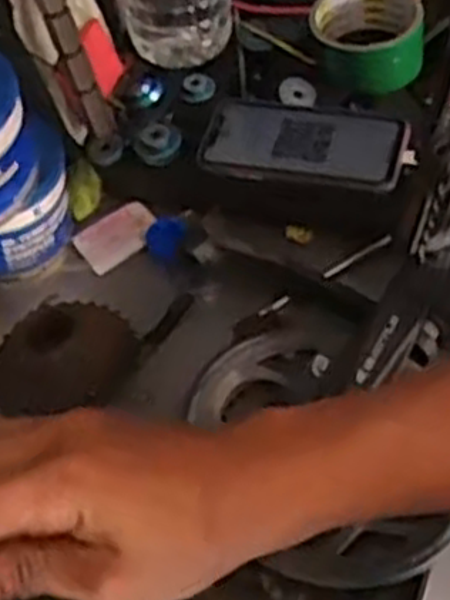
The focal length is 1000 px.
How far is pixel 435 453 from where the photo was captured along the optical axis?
416 millimetres

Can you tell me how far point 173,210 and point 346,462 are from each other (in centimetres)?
42.6

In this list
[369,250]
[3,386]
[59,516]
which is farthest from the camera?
[369,250]

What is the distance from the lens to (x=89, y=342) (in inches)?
27.70

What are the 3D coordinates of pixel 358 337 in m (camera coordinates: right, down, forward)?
(0.089, 0.024, 0.684)

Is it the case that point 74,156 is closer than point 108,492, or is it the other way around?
point 108,492

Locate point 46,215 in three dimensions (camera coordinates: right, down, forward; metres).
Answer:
(-0.132, -0.062, 0.727)

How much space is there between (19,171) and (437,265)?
301 mm

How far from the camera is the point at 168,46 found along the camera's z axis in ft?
2.68

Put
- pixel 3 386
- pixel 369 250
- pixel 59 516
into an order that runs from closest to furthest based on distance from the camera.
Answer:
1. pixel 59 516
2. pixel 3 386
3. pixel 369 250

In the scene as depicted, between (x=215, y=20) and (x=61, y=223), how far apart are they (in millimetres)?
224

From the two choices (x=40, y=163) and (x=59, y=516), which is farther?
(x=40, y=163)

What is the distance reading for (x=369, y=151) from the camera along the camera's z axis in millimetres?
752

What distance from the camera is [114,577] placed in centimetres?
38.3

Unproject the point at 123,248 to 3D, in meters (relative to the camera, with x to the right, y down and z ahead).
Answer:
(-0.081, -0.041, 0.785)

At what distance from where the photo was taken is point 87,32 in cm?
79.5

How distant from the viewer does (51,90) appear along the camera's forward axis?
2.444 feet

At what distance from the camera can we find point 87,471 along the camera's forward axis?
0.37m

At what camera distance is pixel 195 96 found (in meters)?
0.81

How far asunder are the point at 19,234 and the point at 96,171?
3.96 inches

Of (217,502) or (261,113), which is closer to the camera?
(217,502)

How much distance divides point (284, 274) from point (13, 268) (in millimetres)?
205

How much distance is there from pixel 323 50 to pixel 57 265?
27.9 centimetres
